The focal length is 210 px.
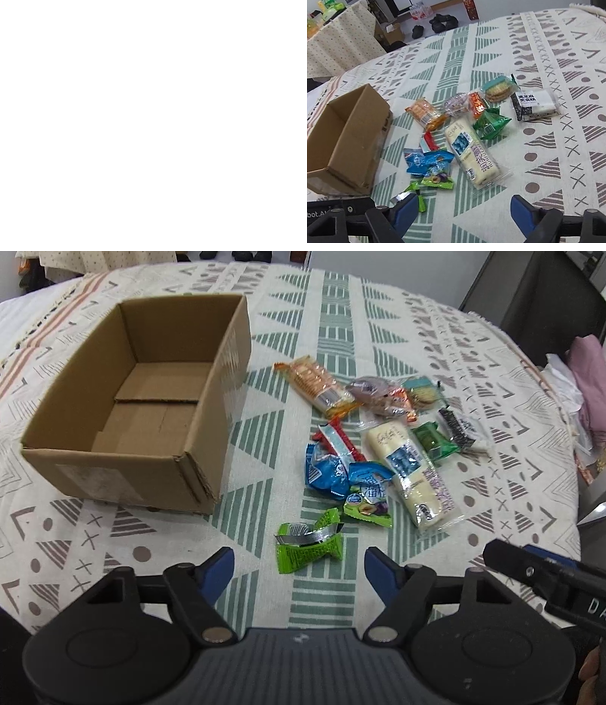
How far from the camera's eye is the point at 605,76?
0.299 meters

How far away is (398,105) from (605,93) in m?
0.418

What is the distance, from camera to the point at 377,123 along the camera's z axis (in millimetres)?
369

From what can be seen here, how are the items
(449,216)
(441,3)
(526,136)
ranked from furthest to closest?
(441,3)
(526,136)
(449,216)

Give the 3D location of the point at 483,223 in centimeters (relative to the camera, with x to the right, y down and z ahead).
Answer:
(3.2, 12.2, 22.9)

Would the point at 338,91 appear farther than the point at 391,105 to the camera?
Yes

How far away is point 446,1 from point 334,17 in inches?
77.65

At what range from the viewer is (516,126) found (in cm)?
30.6

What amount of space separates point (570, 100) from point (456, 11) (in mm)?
2257

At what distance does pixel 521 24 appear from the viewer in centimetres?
53.0

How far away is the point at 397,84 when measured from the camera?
54.9 centimetres

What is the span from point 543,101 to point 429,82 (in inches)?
11.07

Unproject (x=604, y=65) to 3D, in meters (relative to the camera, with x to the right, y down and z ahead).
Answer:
(0.282, -0.120, 0.318)

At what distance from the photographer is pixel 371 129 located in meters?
0.351

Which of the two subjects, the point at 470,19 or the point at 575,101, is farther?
the point at 470,19

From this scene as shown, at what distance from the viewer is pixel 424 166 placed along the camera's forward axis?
294mm

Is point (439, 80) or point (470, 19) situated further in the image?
point (470, 19)

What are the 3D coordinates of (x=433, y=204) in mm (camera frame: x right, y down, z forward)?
(-33, 114, 270)

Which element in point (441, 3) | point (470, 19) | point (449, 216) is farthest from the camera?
point (441, 3)

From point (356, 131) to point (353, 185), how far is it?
0.289 feet

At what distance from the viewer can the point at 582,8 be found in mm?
492

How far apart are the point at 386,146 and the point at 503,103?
233 millimetres

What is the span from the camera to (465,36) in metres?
0.596
